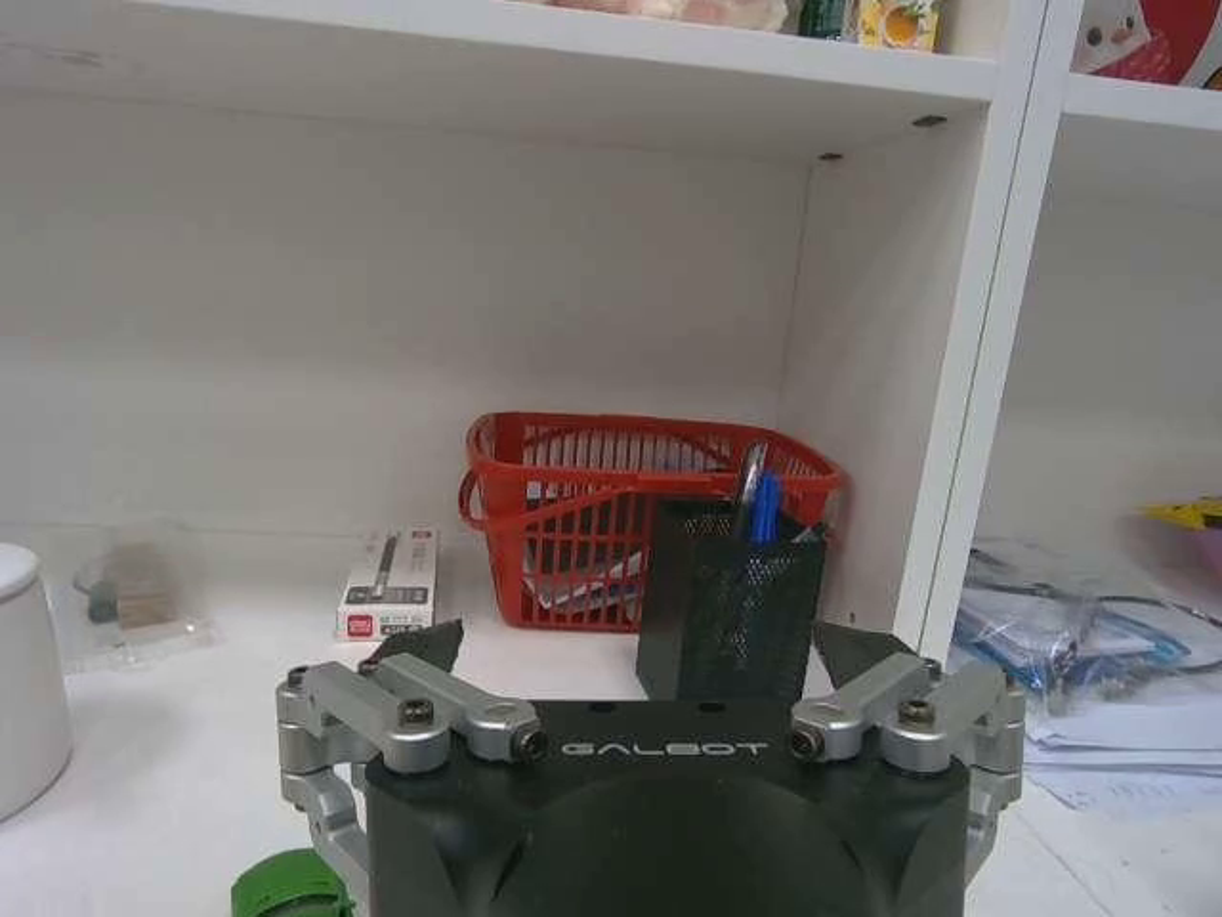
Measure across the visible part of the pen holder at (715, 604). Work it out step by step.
Actual span ~ 8.9 cm
Endpoints: (647, 595), (811, 617)
Span in pixels = sqrt((811 - 647)**2 + (617 - 595)**2) = 165 px
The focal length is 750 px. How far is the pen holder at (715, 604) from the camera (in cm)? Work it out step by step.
Depth = focal length * actual span / span in pixels = 750 * 8.9 / 165 = 40.5 cm
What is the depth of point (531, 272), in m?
0.594
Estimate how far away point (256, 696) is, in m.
0.398
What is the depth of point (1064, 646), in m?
0.439
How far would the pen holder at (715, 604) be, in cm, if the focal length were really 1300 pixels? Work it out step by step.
Depth = focal length * actual span / span in pixels = 1300 * 8.9 / 165 = 70.1 cm
